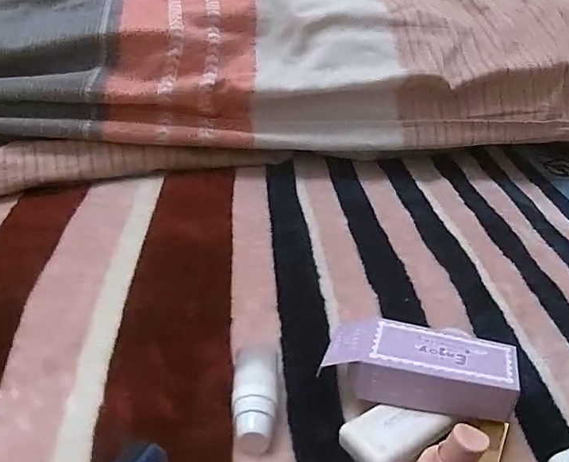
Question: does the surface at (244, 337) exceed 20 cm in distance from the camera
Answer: yes

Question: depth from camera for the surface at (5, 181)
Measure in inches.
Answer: 17

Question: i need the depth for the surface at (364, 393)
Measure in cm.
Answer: 25

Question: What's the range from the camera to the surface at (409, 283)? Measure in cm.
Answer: 36

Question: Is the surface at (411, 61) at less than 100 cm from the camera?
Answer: yes

